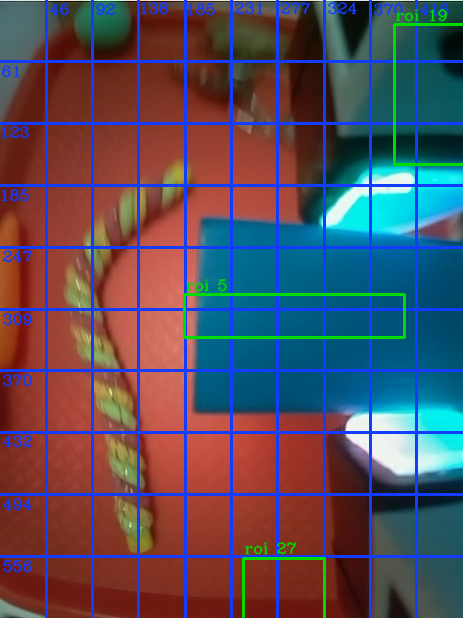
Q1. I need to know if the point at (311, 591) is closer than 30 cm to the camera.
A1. yes

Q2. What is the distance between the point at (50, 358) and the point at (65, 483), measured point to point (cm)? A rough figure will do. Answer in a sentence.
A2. It's about 7 cm.

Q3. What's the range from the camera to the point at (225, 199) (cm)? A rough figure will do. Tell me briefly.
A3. Approximately 20 cm.

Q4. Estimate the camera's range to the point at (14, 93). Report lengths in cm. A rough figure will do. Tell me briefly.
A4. About 19 cm from the camera.

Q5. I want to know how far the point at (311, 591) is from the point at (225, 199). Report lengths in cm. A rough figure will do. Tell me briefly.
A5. Just about 24 cm.

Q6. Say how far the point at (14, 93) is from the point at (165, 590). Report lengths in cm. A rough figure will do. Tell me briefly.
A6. About 33 cm, straight-line.

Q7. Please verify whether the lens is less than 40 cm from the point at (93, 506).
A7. yes

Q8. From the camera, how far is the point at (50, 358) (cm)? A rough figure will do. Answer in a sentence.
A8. It's roughly 18 cm from the lens.

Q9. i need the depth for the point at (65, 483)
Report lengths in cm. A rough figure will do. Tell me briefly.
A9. Maybe 17 cm.

